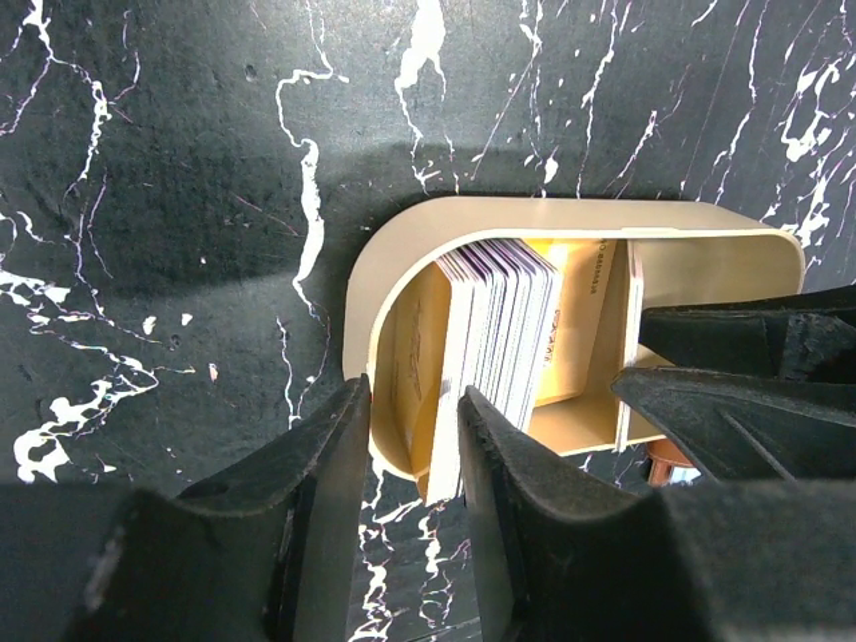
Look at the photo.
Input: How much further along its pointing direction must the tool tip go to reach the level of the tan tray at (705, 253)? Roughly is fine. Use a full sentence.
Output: Along the tool axis, the tan tray at (705, 253) sits beyond the tool tip by 9 cm.
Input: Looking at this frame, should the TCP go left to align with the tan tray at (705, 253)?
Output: no
